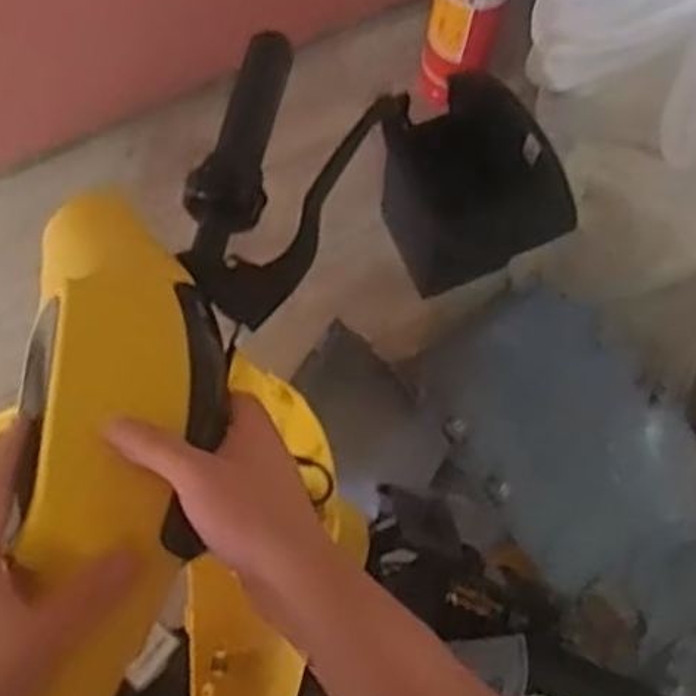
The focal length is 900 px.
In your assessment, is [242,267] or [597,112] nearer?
[242,267]

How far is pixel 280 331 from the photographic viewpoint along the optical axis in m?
1.581

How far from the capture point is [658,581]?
1.412m

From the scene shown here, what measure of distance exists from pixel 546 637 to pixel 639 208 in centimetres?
70.6

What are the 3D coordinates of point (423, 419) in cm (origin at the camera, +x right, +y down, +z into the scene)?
(11.6, 11.1, 140.7)

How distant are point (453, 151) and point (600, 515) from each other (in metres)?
0.612

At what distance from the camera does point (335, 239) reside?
5.126ft

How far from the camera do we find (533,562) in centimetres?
138.9

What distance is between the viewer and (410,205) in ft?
4.998

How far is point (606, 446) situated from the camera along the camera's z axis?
4.746 feet

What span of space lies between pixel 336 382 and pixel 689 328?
2.023ft

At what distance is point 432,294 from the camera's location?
155.1 cm

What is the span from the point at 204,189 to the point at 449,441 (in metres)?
0.868

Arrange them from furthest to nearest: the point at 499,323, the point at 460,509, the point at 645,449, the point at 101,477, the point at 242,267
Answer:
the point at 499,323
the point at 645,449
the point at 460,509
the point at 242,267
the point at 101,477

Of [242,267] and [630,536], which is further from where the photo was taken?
[630,536]

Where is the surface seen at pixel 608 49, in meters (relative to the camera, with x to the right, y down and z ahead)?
(0.343, -0.396, 1.220)

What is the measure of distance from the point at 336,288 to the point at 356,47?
50.2 cm

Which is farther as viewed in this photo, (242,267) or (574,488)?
(574,488)

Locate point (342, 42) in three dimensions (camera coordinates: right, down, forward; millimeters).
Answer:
(-12, -591, 1742)

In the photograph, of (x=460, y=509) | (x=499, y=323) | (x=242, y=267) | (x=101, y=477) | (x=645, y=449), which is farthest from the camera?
(x=499, y=323)

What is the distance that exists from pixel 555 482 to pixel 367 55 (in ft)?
2.869

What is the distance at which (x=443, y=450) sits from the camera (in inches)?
54.56

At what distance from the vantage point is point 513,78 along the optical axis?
1616mm
